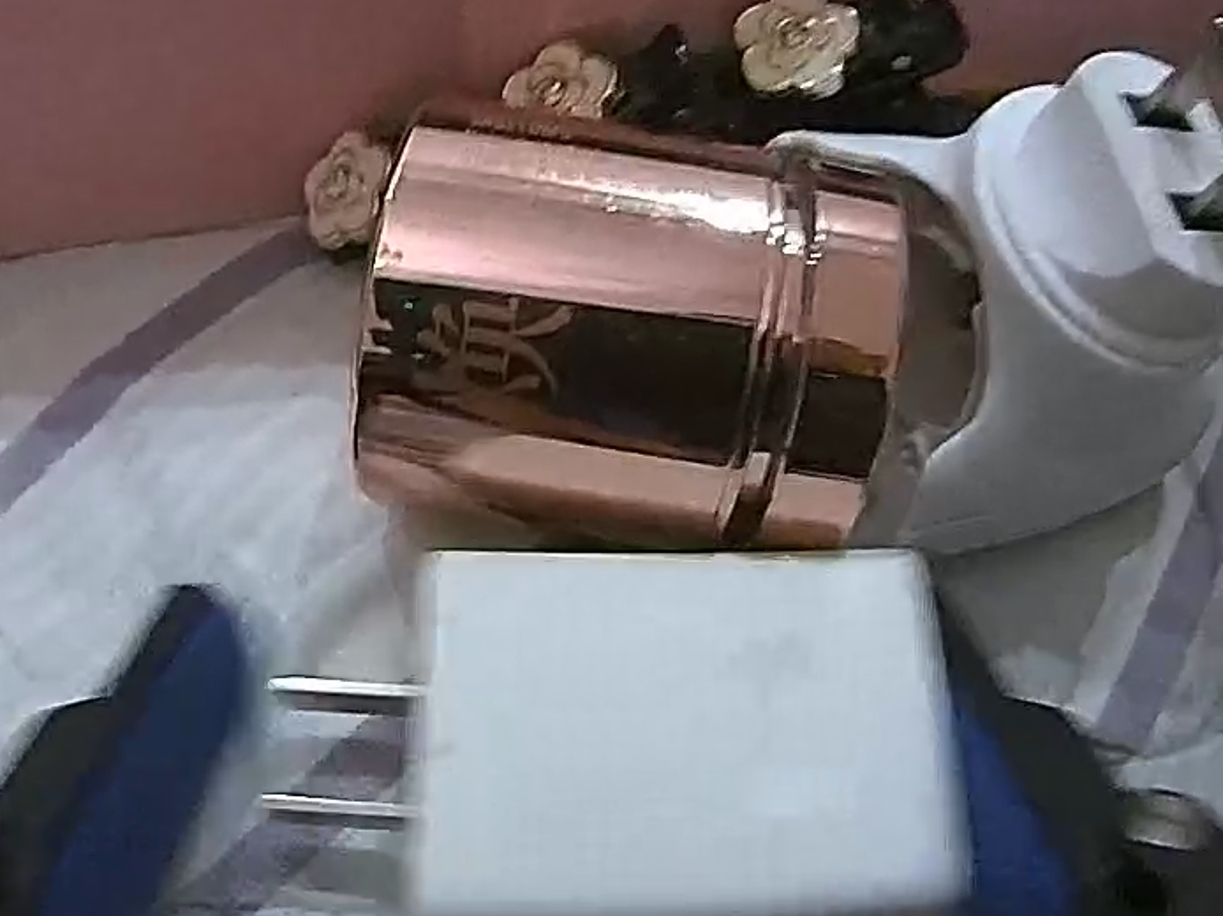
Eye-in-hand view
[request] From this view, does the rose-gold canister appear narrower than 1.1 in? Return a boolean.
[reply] False
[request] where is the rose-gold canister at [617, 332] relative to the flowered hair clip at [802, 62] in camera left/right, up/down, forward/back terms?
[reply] Left: 1.0 in, down: 1.3 in, back: 1.3 in
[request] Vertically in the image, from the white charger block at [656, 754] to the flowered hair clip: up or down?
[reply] Up
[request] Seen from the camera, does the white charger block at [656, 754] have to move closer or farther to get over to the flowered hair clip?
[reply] Farther
